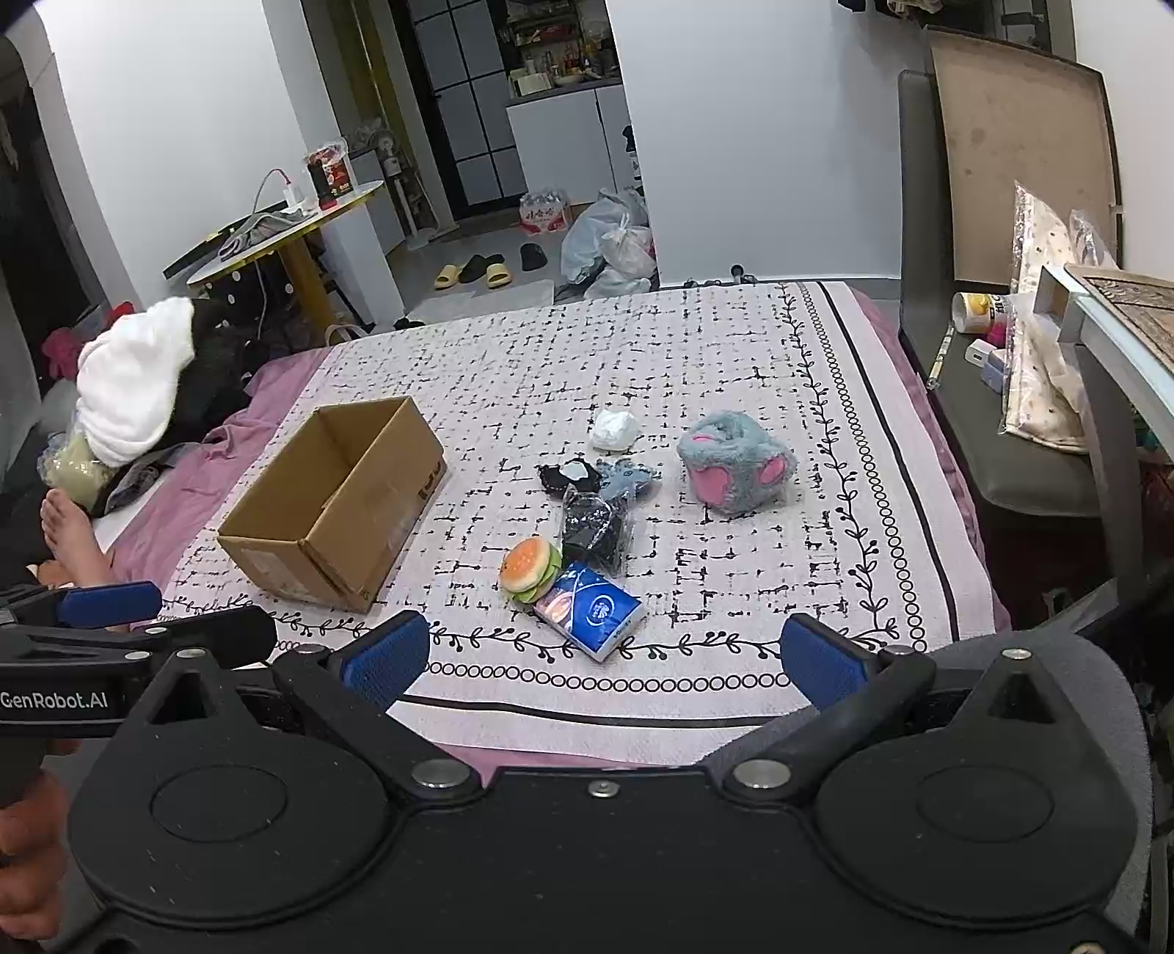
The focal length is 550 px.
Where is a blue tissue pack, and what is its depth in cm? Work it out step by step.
Location: (580, 604)
Endpoints: (568, 637), (610, 582)
Size in the image = √((610 − 568)² + (637 − 582)²) = 69 px
Physical size ≈ 5.3 cm
Depth = focal length × physical size / size in the image = 550 × 5.3 / 69 = 42.2 cm
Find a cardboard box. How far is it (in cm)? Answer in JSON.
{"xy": [323, 521], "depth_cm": 40.3}
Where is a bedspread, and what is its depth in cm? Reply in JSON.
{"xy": [866, 544], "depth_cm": 40.1}
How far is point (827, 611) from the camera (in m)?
0.37
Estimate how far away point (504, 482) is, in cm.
55.5
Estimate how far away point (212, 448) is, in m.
0.78
